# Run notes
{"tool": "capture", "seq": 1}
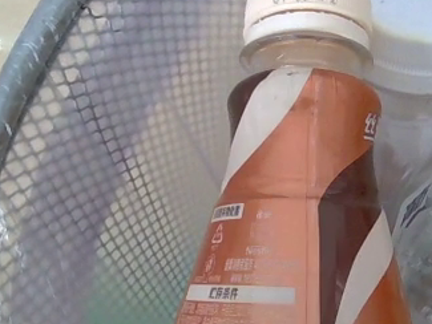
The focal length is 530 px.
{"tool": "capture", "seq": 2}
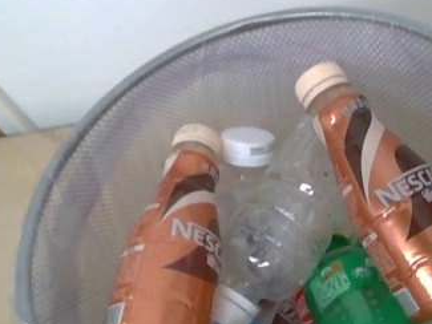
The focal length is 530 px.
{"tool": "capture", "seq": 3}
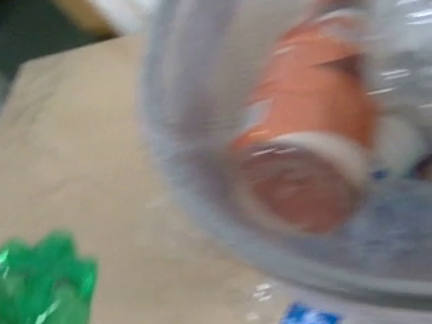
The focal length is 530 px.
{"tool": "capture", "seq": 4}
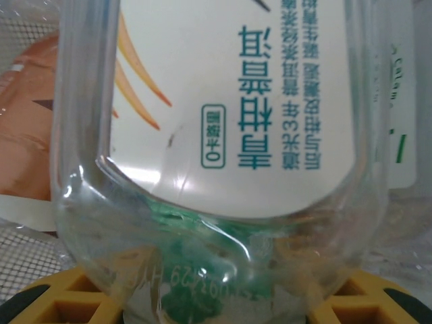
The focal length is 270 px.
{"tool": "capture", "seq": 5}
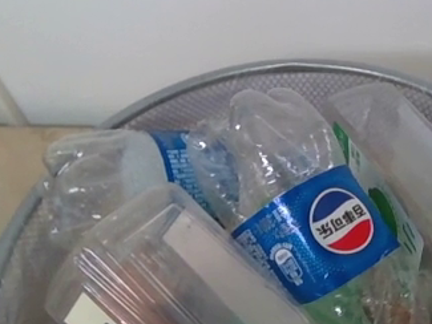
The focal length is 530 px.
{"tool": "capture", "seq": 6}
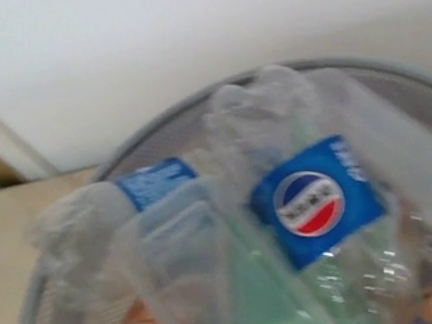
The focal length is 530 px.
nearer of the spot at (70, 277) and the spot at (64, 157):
The spot at (70, 277)
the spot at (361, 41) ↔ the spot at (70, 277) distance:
426 millimeters
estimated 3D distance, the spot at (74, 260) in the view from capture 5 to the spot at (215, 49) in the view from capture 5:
469 millimeters
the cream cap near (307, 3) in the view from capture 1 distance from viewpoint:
119 millimeters
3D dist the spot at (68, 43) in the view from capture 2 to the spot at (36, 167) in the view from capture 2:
185 millimeters
